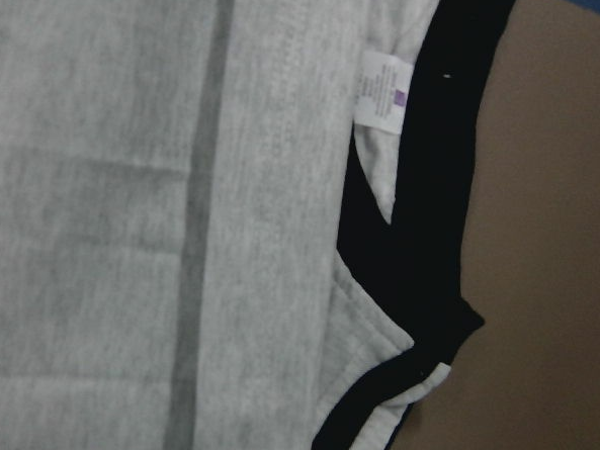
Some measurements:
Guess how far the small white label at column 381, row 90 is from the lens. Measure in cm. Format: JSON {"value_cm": 15.7}
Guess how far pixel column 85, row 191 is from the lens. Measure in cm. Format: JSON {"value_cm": 13.2}
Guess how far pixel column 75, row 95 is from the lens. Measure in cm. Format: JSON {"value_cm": 12.9}
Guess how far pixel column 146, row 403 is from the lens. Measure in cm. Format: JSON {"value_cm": 13.9}
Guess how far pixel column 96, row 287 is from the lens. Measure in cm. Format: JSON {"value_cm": 13.6}
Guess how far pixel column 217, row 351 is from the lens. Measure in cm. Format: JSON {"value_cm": 14.2}
